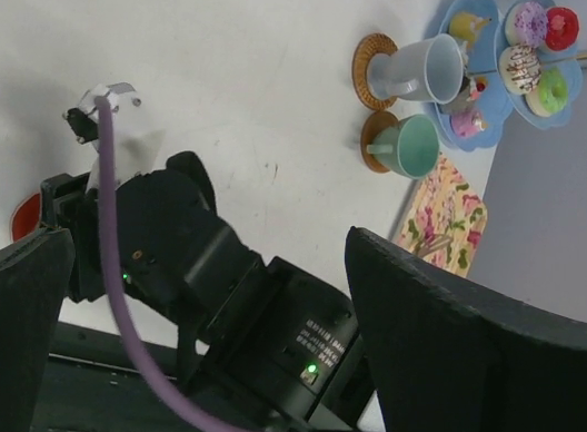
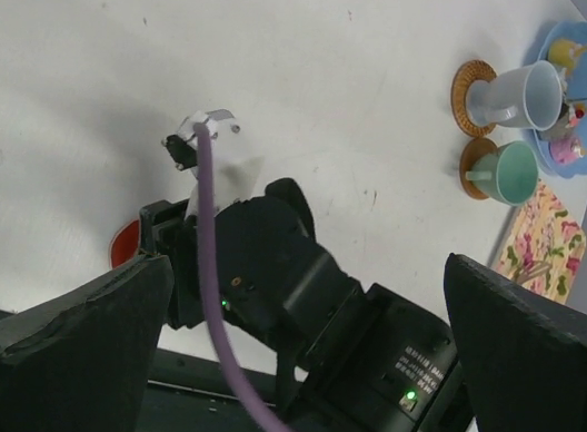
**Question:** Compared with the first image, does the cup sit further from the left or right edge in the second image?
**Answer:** left

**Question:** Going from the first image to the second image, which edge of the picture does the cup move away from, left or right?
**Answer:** left

